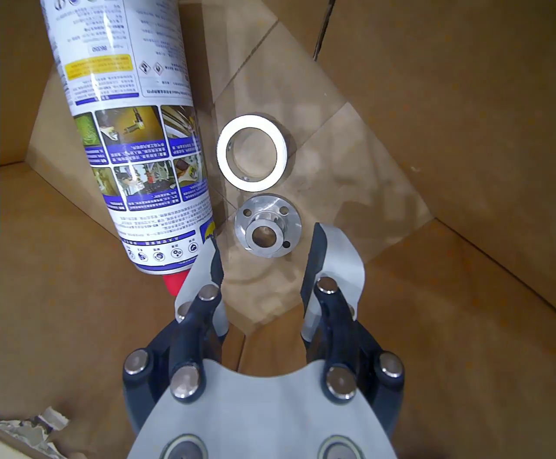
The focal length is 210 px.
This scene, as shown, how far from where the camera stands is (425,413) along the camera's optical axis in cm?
9.6

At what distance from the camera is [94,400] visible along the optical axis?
120mm

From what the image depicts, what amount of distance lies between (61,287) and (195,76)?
17.2cm

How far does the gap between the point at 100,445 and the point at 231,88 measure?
233 millimetres

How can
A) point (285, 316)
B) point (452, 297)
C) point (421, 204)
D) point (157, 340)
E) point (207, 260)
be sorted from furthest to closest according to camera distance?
point (285, 316)
point (421, 204)
point (452, 297)
point (207, 260)
point (157, 340)

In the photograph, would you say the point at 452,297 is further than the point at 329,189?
No

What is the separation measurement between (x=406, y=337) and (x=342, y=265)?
85mm

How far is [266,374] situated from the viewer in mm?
186

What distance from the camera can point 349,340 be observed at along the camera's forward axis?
0.216 ft

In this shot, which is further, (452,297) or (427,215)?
(427,215)

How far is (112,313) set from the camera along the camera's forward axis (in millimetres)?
154

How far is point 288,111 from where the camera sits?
140 mm

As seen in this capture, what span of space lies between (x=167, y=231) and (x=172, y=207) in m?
0.016

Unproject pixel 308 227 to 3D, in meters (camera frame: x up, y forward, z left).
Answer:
(0.001, 0.178, -0.031)

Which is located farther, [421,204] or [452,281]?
[421,204]

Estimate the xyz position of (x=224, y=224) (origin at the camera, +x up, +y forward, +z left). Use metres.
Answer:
(0.004, 0.186, 0.042)

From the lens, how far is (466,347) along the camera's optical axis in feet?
0.328

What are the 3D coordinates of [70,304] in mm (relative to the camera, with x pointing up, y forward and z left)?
(-50, 137, 137)

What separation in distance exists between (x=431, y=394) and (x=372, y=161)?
14.0 cm

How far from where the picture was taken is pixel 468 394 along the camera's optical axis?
0.088 meters

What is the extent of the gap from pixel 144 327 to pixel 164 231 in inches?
3.57

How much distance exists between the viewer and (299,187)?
0.534 ft

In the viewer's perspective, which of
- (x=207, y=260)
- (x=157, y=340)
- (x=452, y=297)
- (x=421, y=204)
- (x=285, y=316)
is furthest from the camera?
(x=285, y=316)
